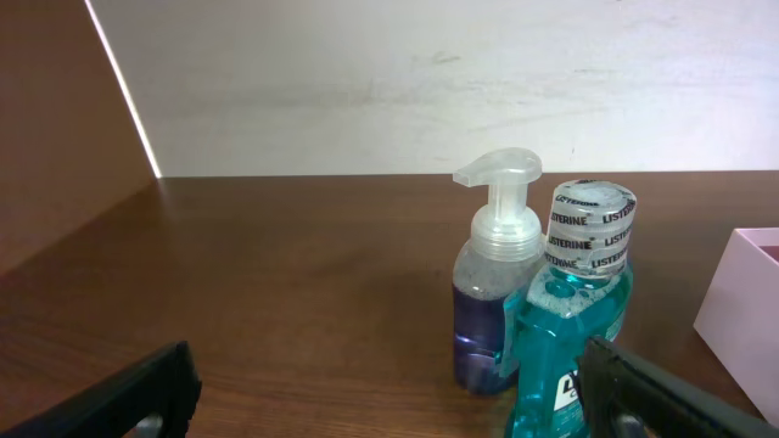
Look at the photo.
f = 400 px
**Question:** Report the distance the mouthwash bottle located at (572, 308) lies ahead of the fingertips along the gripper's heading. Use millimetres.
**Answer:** Looks like 59 millimetres.

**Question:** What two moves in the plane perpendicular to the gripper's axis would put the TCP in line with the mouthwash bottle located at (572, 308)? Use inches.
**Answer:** You'd move 3.0 inches to the right and 1.3 inches down.

